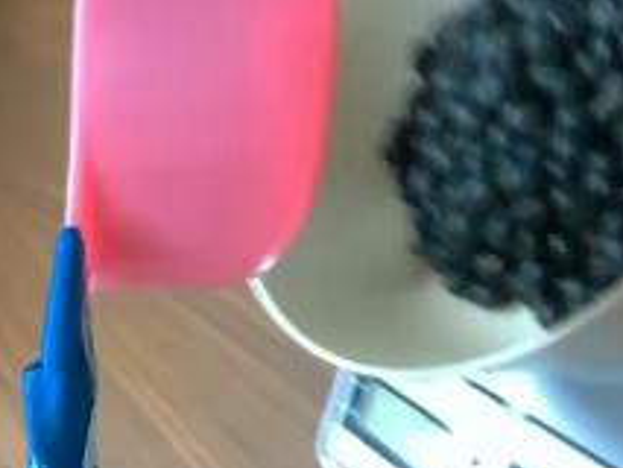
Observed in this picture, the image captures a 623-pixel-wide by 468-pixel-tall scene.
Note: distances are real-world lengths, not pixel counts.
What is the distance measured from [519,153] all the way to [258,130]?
0.482 ft

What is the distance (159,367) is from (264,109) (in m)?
0.381

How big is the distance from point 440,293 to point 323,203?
4.4 cm

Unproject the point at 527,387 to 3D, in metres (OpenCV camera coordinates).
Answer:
(0.061, 0.045, 0.297)

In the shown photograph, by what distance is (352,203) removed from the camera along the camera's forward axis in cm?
30.8

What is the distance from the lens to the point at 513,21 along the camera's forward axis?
0.915ft

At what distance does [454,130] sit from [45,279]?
42.2 cm

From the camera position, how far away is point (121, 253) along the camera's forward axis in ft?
0.434

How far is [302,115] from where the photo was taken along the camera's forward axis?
0.140 meters

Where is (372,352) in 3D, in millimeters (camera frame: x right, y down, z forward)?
(14, 30, 248)

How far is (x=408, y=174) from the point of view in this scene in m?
0.306

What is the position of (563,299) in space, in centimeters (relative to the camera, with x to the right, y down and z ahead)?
(6.2, 1.8, 26.7)

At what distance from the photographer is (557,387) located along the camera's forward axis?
28.9 centimetres

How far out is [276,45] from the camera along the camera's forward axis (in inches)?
5.40

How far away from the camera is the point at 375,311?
0.277m

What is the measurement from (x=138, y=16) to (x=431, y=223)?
6.96 inches

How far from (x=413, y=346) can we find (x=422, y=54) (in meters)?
0.100

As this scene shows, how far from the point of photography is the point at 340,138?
314mm
